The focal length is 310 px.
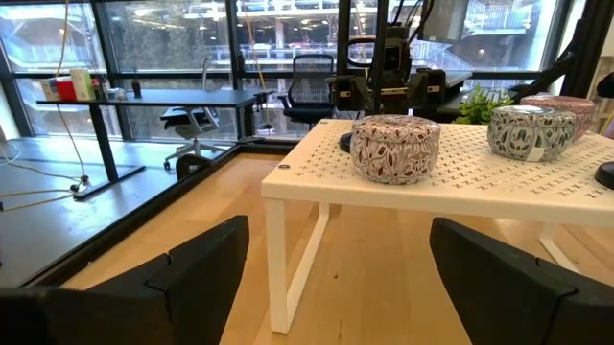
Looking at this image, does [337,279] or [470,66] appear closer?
[337,279]

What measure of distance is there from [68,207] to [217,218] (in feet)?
8.161

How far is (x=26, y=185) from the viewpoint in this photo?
2701 mm

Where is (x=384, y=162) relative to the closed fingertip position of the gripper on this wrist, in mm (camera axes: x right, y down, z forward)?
(40, -28, 100)

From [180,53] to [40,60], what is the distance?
1665mm

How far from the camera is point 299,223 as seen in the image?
1.584ft

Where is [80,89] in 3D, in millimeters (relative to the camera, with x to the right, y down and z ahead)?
(-1595, -596, 2130)

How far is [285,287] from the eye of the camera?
10.65 inches

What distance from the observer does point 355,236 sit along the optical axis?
45.0 cm

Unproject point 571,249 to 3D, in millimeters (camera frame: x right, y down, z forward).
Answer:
(352, 100, 413)

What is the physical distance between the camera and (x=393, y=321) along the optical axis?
0.996 ft

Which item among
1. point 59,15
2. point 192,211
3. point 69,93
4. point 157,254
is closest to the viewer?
point 157,254

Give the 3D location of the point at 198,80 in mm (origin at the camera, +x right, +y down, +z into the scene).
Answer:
(-1254, -1070, 3463)

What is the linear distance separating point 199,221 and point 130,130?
12.619 ft

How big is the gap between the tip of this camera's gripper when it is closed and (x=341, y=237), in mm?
346

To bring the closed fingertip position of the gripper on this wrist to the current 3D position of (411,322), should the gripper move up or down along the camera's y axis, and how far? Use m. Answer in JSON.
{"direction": "down", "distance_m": 0.125}

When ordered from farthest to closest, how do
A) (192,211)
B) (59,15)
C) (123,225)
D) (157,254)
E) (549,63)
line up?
1. (59,15)
2. (549,63)
3. (192,211)
4. (123,225)
5. (157,254)

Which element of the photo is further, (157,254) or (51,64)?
(51,64)

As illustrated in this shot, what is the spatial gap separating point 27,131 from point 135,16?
2040 mm

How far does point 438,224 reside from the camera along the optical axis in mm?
101

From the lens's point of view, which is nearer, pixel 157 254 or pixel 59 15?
pixel 157 254

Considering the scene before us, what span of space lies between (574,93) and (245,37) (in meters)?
3.218

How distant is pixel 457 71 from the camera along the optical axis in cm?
144.5

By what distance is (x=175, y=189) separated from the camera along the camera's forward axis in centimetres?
56.2

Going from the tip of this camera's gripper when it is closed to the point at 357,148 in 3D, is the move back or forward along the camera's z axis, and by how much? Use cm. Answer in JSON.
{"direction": "forward", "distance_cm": 11.3}

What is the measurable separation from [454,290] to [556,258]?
16.18 inches

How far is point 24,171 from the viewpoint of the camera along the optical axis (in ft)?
9.899
